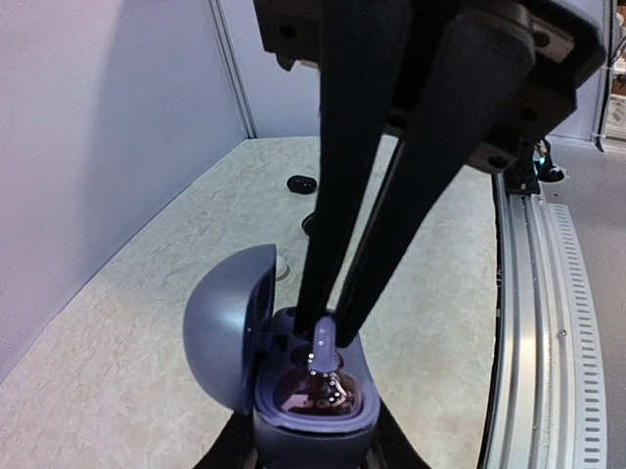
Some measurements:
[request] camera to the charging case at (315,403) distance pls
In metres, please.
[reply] 0.059 m.
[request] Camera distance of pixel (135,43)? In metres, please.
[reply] 0.615 m.
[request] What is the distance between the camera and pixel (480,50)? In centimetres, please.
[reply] 5.1 cm.
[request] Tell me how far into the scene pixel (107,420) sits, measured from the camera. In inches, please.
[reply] 12.7 in.
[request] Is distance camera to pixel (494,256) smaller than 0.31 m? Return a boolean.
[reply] False
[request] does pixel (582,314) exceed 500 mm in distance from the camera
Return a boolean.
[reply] False
